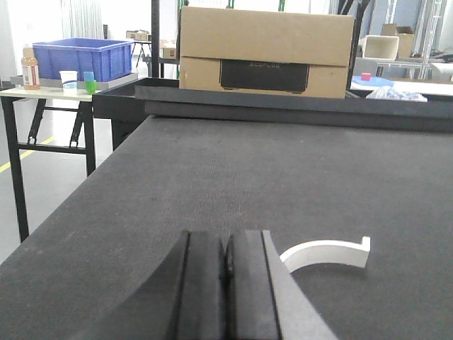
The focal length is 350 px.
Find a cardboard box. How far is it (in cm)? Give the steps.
Location: (265, 50)
Opposite edges: (180, 47), (349, 57)
Span in the image = √((349 − 180)² + (57 − 47)²) = 169 px
Real span ≈ 45.6 cm
Distance from the camera = focal length × real span ÷ span in the image = 350 × 45.6 ÷ 169 = 94.4 cm
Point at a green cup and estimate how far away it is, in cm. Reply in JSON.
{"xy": [91, 86], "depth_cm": 136.8}
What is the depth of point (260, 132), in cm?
87.0
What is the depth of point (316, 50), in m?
0.927
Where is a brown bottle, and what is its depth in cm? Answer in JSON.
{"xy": [30, 68], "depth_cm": 136.5}
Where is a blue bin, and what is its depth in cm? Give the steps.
Location: (81, 57)
Opposite edges: (35, 57), (130, 61)
Span in the image = √((130 − 35)² + (61 − 57)²) = 95 px
Real span ≈ 42.6 cm
Distance from the camera = focal length × real span ÷ span in the image = 350 × 42.6 ÷ 95 = 156.9 cm
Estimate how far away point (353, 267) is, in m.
0.383
